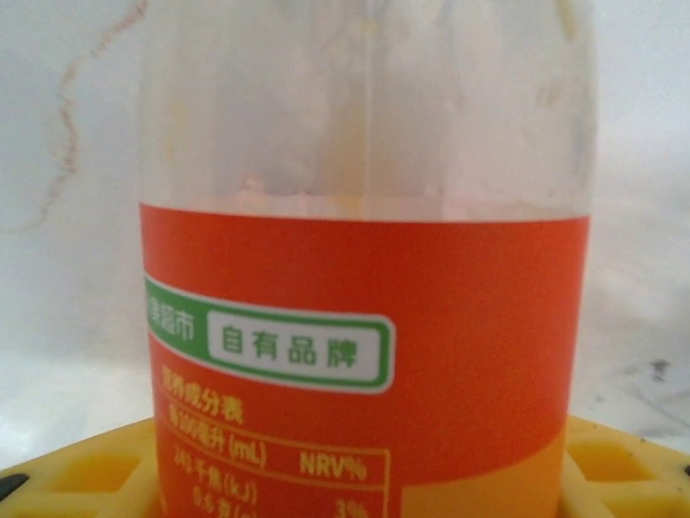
* **pixel (62,229) depth (m):** 0.10
* **camera-to-upright orange-labelled bottle at (368,328) distance (m):** 0.05
* **range to pixel (7,298) (m):** 0.10
* **depth of pixel (66,312) (m):** 0.10
* **measured depth of pixel (683,351) (m):** 0.12
* **viewer distance to pixel (89,256) (m):** 0.10
* **camera-to-pixel (666,130) distance (m):** 0.11
